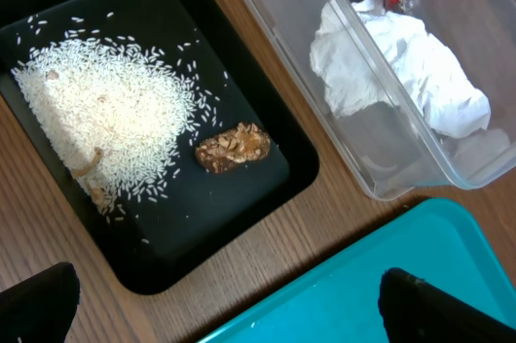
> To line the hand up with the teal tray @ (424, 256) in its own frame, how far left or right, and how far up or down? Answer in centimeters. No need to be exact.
right: 19 cm, down: 14 cm
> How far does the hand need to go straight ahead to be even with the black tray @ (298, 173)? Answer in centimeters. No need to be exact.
19 cm
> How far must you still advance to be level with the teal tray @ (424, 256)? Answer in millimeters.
174 mm
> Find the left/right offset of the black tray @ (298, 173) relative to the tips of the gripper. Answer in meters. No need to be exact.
right: 0.06 m
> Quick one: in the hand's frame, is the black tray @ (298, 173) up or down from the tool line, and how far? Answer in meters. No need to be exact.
down: 0.06 m
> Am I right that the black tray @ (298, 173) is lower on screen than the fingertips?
no
